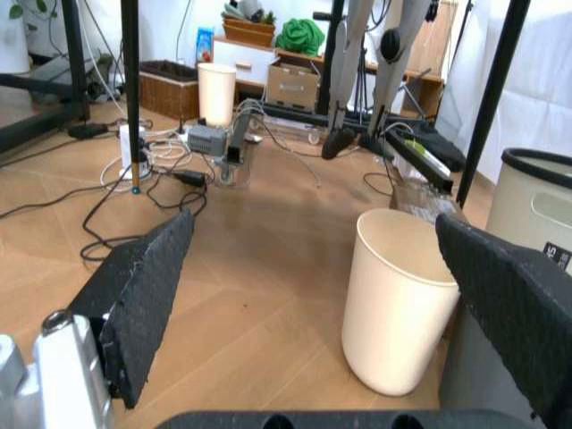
Operator: Check whether the cream round bin at column 402, row 290 measures more than 10 centimetres from side to side.
Robot: Yes
Operator: the depth at the cream round bin at column 402, row 290, in centimeters? Round it. Don't use digits.
Robot: Fifty-one centimetres
